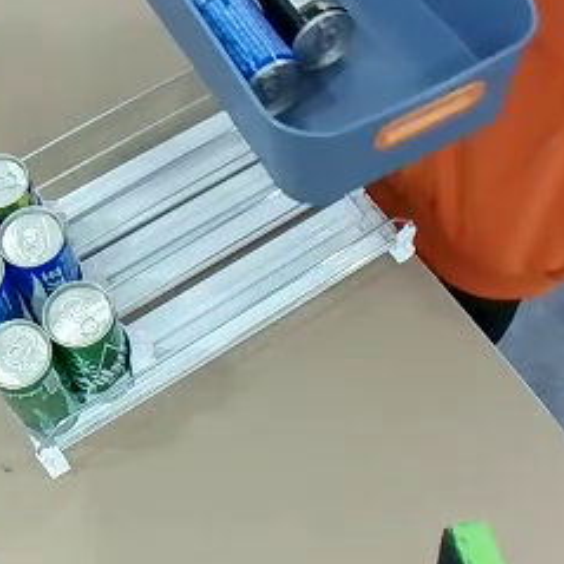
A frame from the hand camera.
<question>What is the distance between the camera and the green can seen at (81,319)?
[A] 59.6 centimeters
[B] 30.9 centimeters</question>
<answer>[A]</answer>
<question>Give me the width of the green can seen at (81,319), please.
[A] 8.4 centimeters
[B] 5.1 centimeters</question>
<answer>[B]</answer>
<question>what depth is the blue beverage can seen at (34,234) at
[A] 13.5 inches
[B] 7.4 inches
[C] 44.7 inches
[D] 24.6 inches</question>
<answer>[D]</answer>
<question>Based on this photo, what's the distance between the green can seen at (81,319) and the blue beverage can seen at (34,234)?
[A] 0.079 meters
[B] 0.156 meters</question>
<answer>[A]</answer>
